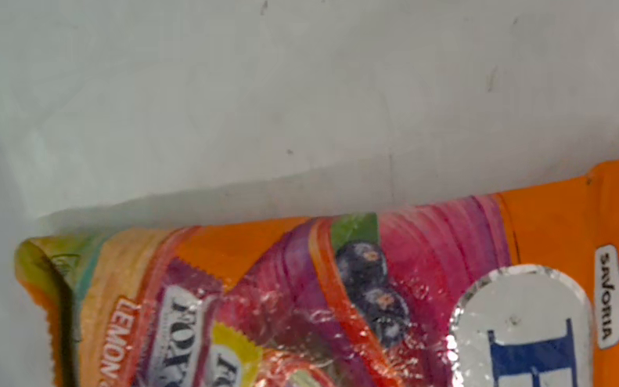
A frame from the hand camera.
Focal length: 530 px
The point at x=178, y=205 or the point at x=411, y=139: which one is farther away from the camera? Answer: The point at x=178, y=205.
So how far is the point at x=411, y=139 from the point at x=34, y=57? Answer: 97 mm.
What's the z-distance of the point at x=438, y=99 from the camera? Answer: 132 mm.
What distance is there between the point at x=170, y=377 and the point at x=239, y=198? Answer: 46 mm.
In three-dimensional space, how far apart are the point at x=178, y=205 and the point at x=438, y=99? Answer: 75 mm.
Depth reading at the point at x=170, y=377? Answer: 144 mm.
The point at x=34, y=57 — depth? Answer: 163 mm.
